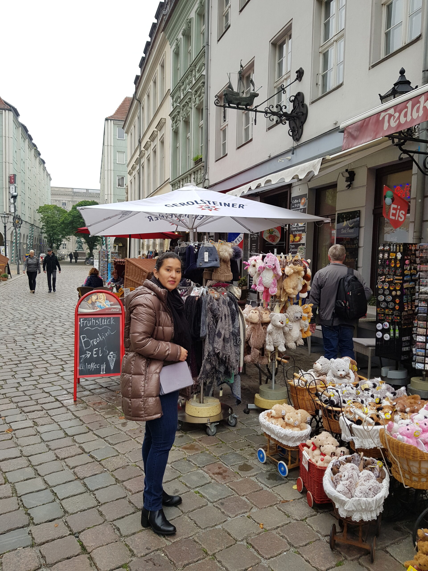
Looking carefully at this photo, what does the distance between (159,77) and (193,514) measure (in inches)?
961

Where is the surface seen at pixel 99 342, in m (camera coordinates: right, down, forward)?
(-1.52, 0.76, 5.60)

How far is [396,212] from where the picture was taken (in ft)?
20.5

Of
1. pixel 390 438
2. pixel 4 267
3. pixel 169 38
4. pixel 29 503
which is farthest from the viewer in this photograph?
pixel 4 267

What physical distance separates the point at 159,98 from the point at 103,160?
42616mm

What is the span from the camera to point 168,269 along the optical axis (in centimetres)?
281

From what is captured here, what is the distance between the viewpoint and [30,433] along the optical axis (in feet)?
14.1

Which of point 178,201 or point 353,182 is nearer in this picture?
point 178,201

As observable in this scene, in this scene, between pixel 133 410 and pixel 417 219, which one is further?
pixel 417 219

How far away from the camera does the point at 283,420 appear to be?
3.65m

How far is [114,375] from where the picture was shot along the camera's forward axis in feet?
20.0

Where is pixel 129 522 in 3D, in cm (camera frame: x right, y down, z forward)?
(-58, 163, 290)

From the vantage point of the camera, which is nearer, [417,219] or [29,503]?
[29,503]

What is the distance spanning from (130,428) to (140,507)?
1418mm

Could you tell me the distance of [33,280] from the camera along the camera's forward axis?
1812 cm

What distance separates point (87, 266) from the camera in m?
53.7

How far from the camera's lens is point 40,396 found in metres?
5.39

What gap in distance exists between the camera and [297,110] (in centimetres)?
858

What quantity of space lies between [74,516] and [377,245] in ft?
20.1

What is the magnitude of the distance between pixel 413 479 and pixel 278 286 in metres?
2.72

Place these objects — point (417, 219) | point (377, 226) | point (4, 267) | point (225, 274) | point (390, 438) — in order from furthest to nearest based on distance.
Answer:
1. point (4, 267)
2. point (377, 226)
3. point (417, 219)
4. point (225, 274)
5. point (390, 438)

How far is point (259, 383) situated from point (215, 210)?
2.63 m

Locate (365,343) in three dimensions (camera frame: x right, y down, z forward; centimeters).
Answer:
(217, 83, 603)
